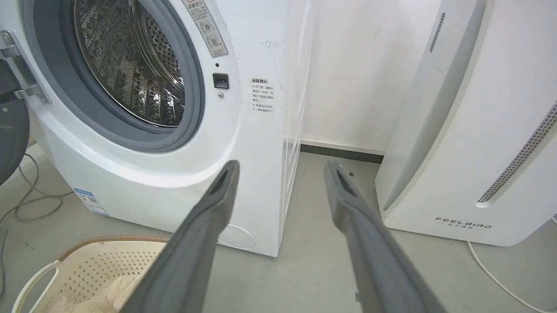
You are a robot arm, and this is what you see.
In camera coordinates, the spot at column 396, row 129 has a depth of 0.637 metres.
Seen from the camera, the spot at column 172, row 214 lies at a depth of 0.541 metres.
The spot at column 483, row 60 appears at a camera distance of 0.336 metres.
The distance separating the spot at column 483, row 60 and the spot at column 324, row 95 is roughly 0.503 metres.
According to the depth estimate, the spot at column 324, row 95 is 0.808 metres from the camera.
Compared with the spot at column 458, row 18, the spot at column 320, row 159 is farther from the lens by 0.568 metres.
